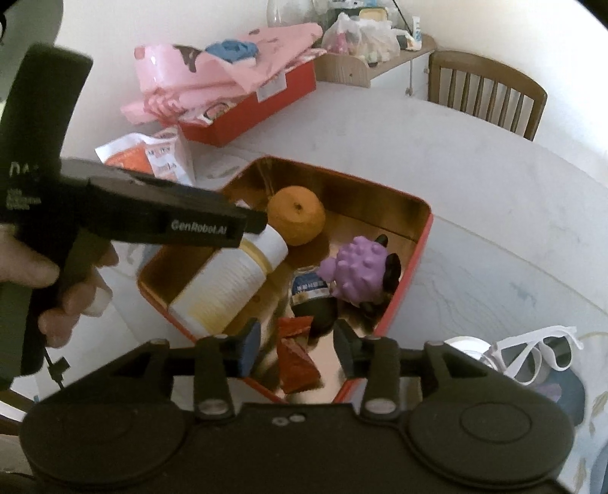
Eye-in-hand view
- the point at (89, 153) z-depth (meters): 0.416
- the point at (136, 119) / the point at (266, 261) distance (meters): 0.349
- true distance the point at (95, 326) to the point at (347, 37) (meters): 0.727
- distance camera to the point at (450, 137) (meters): 0.362
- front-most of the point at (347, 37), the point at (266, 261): point at (266, 261)
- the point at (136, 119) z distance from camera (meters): 0.356
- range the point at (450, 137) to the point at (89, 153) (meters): 0.644
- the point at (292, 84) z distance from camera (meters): 0.475
